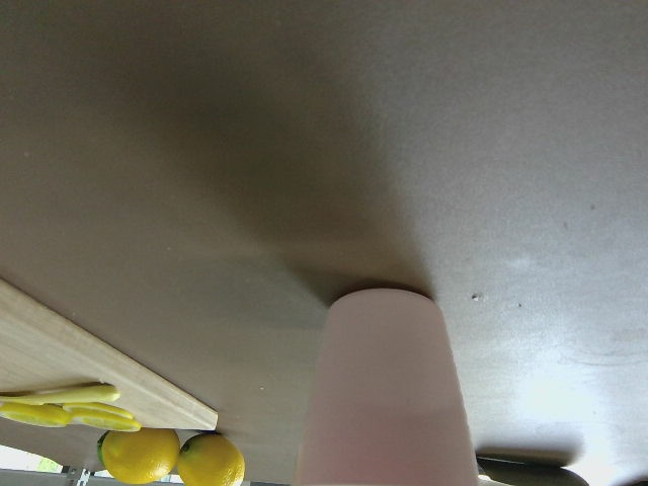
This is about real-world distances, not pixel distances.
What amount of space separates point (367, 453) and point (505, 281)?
3.75 inches

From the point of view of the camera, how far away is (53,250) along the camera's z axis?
21.6cm

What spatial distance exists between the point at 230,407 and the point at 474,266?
31.5 centimetres

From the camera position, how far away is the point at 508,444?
0.459m

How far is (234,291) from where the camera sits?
0.767 feet

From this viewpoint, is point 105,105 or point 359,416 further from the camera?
point 359,416

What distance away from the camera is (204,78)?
0.128 m

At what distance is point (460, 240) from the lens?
0.181 metres

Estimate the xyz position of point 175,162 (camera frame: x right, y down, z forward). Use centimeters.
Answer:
(-5.1, -2.7, 15.8)

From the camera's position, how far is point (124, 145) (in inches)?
6.04

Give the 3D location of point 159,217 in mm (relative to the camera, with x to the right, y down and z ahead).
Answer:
(-66, -10, 186)

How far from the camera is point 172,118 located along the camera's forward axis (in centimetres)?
14.2

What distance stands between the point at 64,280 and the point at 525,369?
0.267 metres

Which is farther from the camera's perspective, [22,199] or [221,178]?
[22,199]

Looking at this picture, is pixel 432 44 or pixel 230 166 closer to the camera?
pixel 432 44

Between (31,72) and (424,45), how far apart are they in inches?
4.27

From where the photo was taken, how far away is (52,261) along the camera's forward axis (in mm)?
226

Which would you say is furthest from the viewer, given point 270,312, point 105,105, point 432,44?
point 270,312

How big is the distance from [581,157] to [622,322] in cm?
12.4

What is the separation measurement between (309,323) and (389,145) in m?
0.141

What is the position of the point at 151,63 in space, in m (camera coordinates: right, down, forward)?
(-0.047, -0.048, 0.126)

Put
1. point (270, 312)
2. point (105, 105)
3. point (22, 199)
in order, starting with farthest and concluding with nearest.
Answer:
point (270, 312), point (22, 199), point (105, 105)

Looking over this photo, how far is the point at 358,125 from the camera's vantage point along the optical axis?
13.7cm
